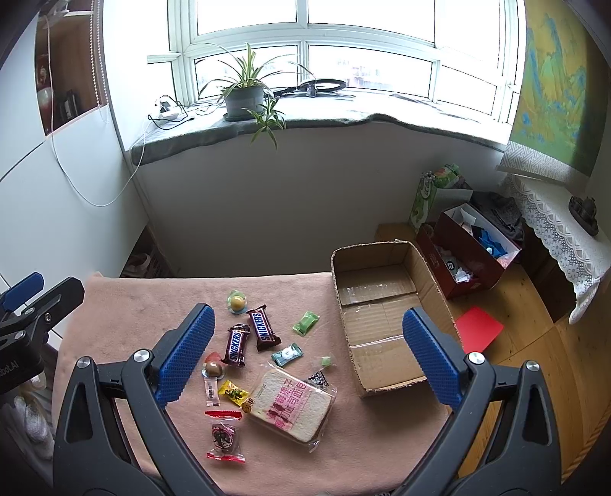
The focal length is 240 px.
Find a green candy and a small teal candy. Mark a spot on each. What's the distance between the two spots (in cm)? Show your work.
Green candy: at (306, 322), depth ≈ 39.2 cm
Small teal candy: at (287, 354), depth ≈ 34.9 cm
Gap in the image plane ≈ 5.1 cm
Depth gap = 39.2 − 34.9 = 4.3 cm
Total distance = √(gap in the image plane² + depth gap²) = √(5.1² + 4.3²) = 6.7 cm
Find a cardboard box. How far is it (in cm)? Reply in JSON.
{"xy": [382, 263], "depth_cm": 47.1}
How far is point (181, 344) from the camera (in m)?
0.077
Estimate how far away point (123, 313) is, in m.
0.384
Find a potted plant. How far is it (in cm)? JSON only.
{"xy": [244, 97], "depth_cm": 63.2}
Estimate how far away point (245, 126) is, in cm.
65.5
